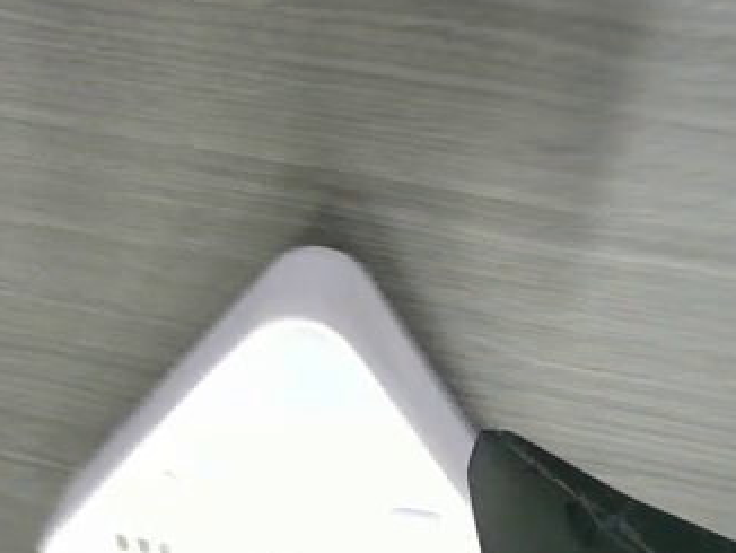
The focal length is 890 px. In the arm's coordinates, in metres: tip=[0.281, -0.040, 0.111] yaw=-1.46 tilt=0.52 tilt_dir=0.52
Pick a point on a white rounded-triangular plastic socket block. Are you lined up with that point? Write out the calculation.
White rounded-triangular plastic socket block: pixel (281, 490)
Going straight down, the gripper lands at: (282, 335)
Error right in the picture: about -0.001 m
Error up in the picture: about -0.048 m
Picture right, in the arm's axes = (cos(yaw), sin(yaw)) = (cos(-1.46), sin(-1.46)) = (0.111, -0.994)
Picture up, in the arm's axes = (-sin(yaw), cos(yaw)) = (0.994, 0.111)
Move = error right * picture right + error up * picture up = -0.001 * (0.111, -0.994) + (-0.048) * (0.994, 0.111) = (-0.048, -0.004) m
New position = tip + move = (0.281, -0.040) + (-0.048, -0.004) = (0.233, -0.044) m
Length of the move = sqrt((-0.048)^2 + (-0.004)^2) = 0.048 m
Lined up (within 0.02 m)? 0.048 >= 0.02, so no
